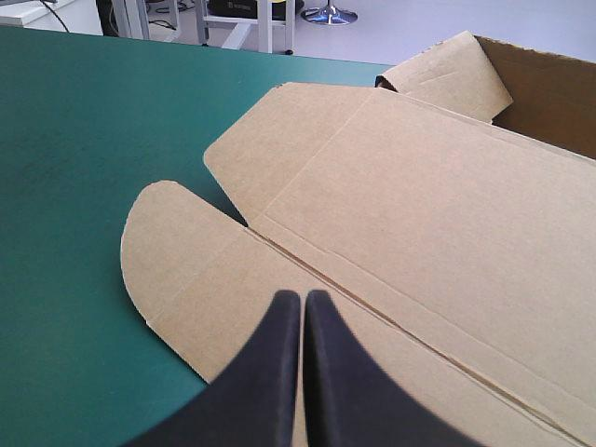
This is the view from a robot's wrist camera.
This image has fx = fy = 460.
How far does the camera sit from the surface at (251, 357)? ~85 millimetres
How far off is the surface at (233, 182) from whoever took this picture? ~382 millimetres
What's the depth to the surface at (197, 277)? ~329 millimetres
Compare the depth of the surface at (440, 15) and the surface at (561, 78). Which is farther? the surface at (440, 15)
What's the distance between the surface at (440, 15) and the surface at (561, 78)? ~2904 millimetres
